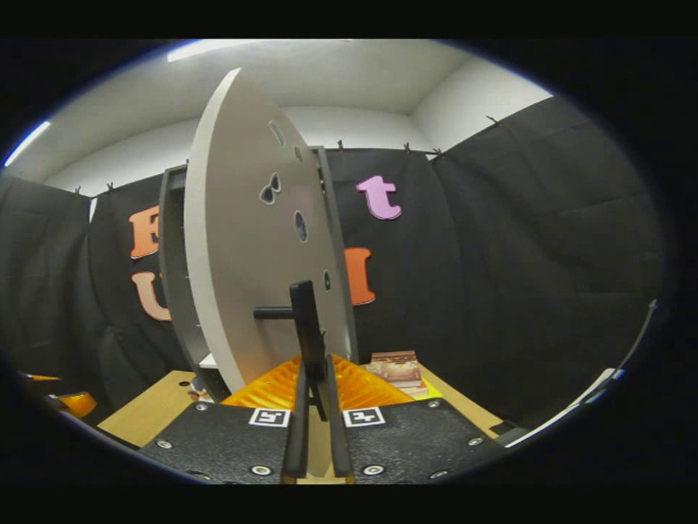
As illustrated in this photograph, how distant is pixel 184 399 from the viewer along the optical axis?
652 millimetres

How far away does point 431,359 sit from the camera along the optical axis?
3.565ft

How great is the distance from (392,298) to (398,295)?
0.030 m

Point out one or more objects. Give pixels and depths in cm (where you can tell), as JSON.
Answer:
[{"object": "worktop", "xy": [153, 411], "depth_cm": 48.7}, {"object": "cabinet door", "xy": [244, 247]}, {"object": "door handle", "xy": [308, 320]}]

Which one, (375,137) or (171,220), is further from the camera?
(375,137)

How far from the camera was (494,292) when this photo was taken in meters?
1.010

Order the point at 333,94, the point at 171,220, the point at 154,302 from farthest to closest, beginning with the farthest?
the point at 333,94 → the point at 154,302 → the point at 171,220

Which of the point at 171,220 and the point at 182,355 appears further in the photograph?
the point at 182,355

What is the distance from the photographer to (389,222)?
43.54 inches

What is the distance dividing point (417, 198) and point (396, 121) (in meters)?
1.344

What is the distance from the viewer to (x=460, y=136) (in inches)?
58.87

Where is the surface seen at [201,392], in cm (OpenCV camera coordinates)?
(-46.0, 48.7, 52.3)

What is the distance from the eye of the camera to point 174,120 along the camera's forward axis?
118.8cm

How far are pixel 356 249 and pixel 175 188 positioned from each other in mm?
796

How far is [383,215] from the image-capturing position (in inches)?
43.34

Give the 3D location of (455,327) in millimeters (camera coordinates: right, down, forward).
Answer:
(590, 389, 1120)

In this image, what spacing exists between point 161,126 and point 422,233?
7.625 ft

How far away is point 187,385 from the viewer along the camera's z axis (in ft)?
2.508
